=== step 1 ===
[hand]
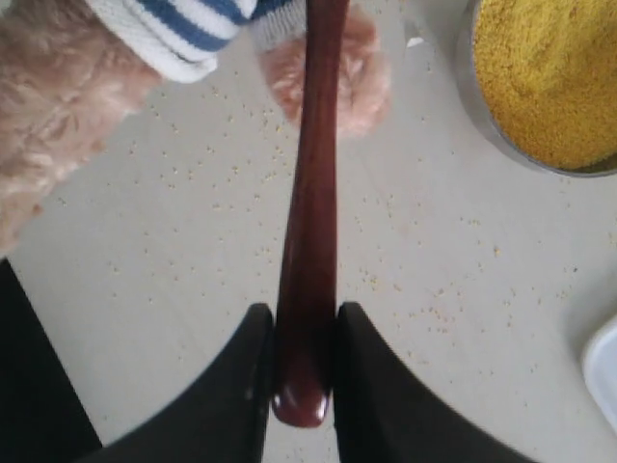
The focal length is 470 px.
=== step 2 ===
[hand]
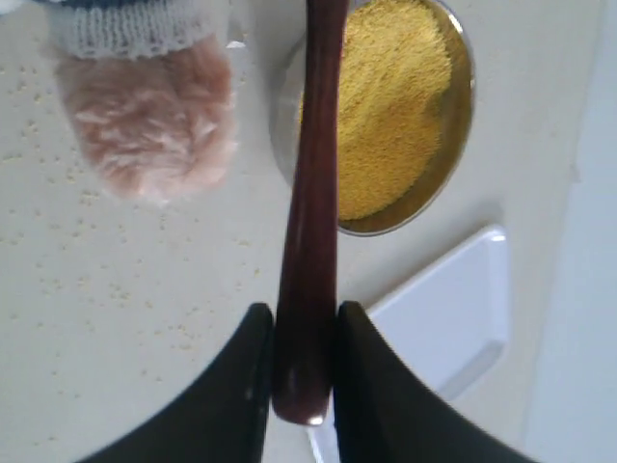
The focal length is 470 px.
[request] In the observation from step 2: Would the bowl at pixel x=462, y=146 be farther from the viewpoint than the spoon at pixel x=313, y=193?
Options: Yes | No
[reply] Yes
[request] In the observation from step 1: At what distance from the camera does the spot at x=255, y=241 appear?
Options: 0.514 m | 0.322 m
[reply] 0.322 m
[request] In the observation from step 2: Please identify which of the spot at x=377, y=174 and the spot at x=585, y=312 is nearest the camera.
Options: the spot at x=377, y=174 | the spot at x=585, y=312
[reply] the spot at x=377, y=174
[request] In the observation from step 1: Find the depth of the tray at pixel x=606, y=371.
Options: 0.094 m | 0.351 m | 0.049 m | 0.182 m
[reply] 0.351 m
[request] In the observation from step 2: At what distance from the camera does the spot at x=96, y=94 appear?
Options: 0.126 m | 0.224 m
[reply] 0.126 m
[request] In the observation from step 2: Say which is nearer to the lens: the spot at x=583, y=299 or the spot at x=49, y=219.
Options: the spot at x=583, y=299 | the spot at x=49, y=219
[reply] the spot at x=49, y=219
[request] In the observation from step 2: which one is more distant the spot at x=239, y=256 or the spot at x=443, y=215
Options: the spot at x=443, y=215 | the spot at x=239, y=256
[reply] the spot at x=443, y=215
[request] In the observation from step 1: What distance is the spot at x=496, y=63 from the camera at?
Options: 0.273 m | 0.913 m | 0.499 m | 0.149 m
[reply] 0.273 m
